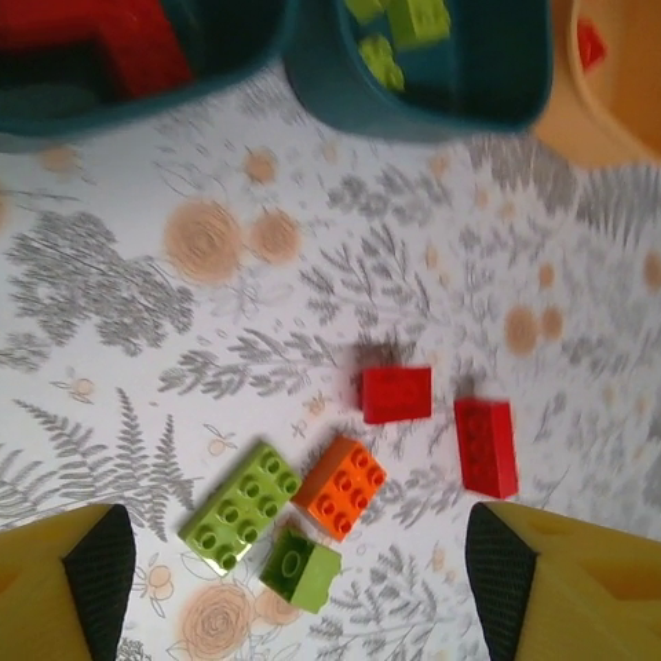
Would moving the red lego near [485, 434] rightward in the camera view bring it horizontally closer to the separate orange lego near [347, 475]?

no

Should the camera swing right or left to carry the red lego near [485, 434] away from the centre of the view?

left

